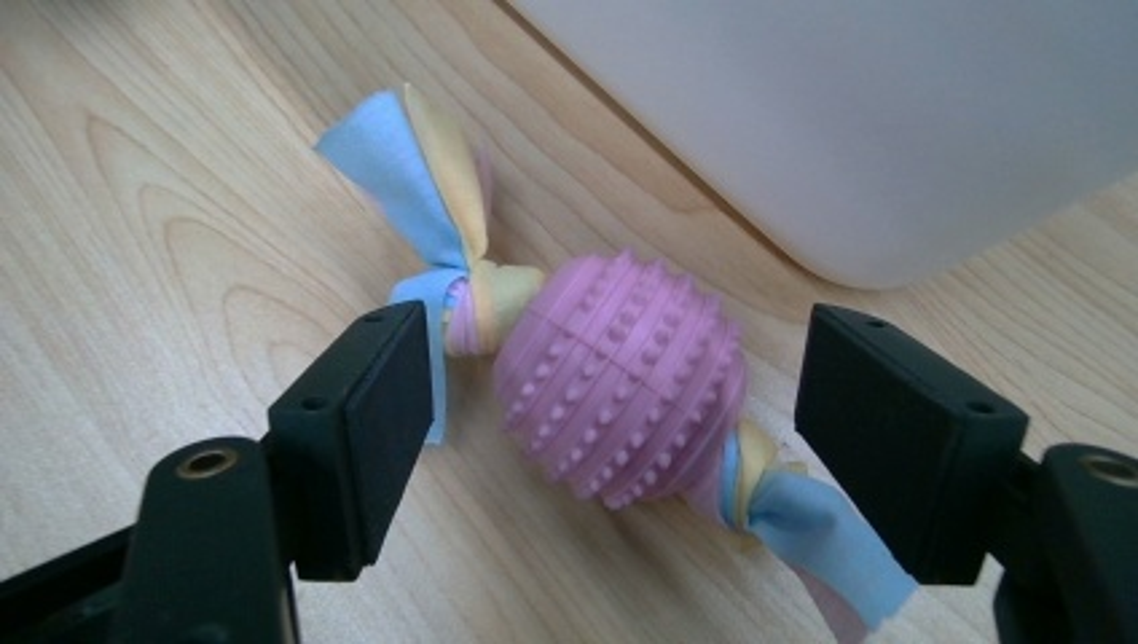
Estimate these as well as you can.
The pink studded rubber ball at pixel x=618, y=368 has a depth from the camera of 11 cm.
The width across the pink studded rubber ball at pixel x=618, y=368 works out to 5 cm.
